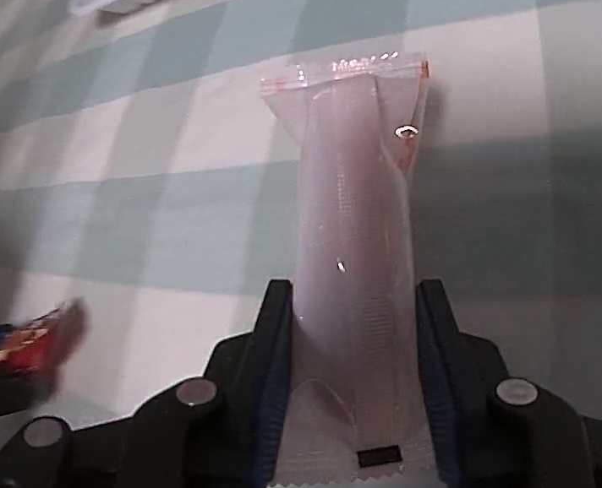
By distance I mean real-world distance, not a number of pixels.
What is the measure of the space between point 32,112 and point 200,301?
24.9cm

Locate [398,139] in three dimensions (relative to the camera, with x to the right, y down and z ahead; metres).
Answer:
(0.027, -0.028, 0.138)

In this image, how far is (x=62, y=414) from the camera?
217 millimetres

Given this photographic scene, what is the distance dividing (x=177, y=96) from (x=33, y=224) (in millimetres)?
124

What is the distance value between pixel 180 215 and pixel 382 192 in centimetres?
11.4

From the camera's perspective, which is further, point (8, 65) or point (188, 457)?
point (8, 65)

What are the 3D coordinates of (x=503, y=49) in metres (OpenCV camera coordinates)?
(0.071, -0.068, 0.164)

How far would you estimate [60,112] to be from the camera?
0.317m

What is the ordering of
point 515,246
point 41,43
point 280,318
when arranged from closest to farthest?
1. point 280,318
2. point 515,246
3. point 41,43

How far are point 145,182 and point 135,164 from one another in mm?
16

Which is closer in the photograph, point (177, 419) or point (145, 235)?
point (177, 419)

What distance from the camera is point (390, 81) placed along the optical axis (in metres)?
0.147

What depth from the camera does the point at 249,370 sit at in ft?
0.302

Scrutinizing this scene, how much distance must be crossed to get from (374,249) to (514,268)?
47 millimetres

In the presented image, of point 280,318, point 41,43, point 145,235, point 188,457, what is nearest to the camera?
point 188,457

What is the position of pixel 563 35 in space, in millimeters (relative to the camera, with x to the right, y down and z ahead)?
(91, -70, 152)

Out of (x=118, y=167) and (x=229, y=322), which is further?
(x=118, y=167)

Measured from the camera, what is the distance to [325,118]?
0.143 m

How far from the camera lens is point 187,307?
19.8 centimetres

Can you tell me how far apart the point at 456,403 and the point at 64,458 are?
0.063 metres

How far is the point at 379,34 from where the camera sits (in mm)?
196

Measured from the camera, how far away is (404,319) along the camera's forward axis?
119 millimetres

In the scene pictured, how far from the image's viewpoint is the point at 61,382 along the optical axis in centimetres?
22.5
